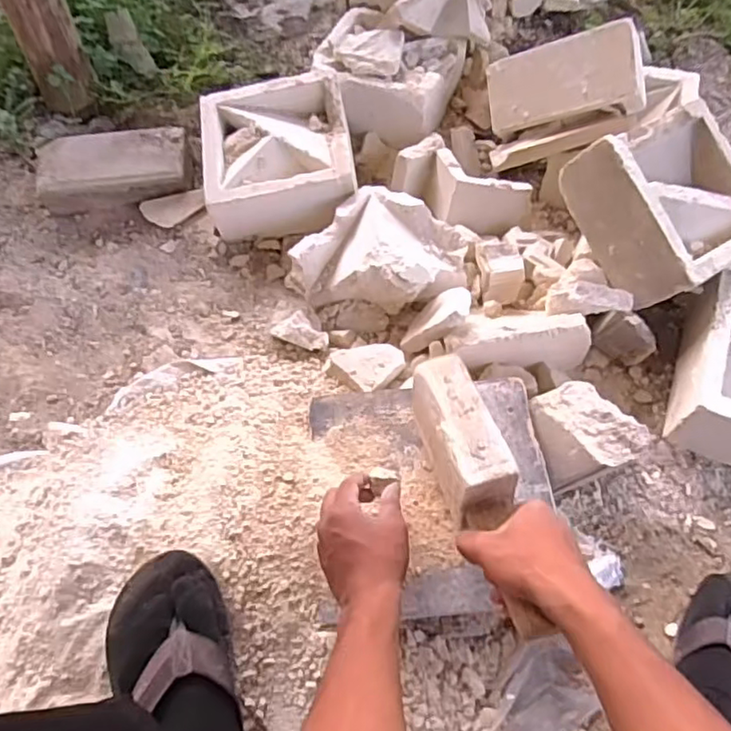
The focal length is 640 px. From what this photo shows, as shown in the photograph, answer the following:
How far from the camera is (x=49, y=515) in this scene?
653mm

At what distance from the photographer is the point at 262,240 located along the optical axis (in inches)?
35.94

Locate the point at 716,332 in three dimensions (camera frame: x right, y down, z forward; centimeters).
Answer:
(39.8, -3.8, 72.2)

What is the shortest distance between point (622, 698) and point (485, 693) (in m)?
0.263

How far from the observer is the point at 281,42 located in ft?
3.812

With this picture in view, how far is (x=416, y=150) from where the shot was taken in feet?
2.945

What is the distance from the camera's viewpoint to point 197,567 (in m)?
0.588

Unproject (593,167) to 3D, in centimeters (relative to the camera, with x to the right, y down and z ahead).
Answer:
(26.8, -23.2, 74.8)

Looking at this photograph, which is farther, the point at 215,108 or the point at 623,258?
the point at 215,108

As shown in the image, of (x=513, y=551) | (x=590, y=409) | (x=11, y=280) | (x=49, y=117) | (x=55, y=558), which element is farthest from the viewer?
(x=49, y=117)

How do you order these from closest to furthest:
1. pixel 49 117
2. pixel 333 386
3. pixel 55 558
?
pixel 55 558 → pixel 333 386 → pixel 49 117

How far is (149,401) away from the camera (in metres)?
0.760

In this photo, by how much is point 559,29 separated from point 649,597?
0.994 metres

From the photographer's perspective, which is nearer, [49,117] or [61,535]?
[61,535]

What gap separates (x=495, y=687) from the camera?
0.619 m

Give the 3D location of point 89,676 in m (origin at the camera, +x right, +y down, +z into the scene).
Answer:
(-0.250, 0.282, 0.578)

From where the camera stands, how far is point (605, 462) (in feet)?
2.162

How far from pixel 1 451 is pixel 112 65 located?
0.653 metres

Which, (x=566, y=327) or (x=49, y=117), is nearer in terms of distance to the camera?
(x=566, y=327)

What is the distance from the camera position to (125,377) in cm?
79.9

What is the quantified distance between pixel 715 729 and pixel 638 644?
59 mm

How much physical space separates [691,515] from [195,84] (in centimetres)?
93.1

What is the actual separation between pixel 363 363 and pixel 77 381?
1.224 feet
